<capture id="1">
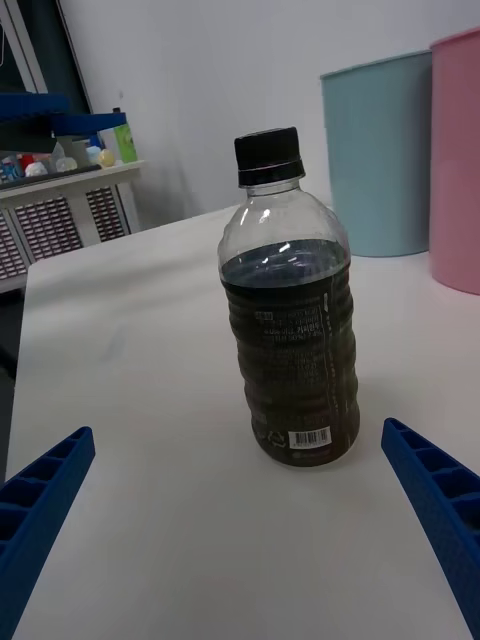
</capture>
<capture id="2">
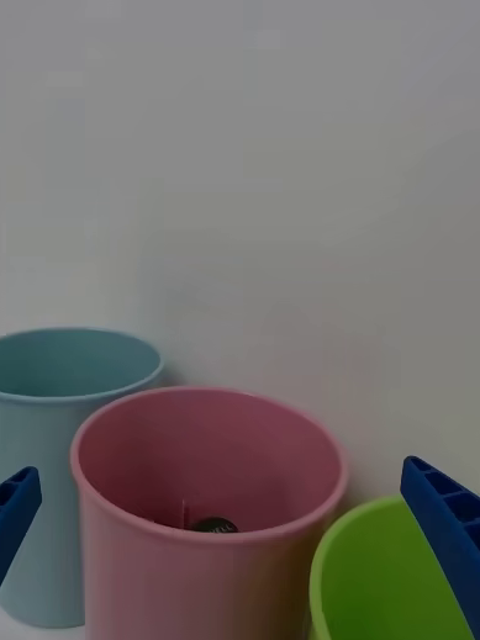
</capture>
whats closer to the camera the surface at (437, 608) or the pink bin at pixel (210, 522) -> The surface at (437, 608).
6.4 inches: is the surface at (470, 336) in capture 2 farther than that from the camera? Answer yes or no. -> Yes.
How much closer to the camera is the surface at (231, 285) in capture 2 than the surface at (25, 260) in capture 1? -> 112.9 inches.
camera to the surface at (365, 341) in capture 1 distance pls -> Roughly 13.6 inches.
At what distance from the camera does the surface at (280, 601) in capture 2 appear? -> Roughly 9.4 inches.
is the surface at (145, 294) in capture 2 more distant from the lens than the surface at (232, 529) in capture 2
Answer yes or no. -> Yes.
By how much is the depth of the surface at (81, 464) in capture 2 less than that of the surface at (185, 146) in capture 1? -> 47.5 inches.
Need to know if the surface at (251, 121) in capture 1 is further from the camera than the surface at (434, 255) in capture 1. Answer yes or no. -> Yes.
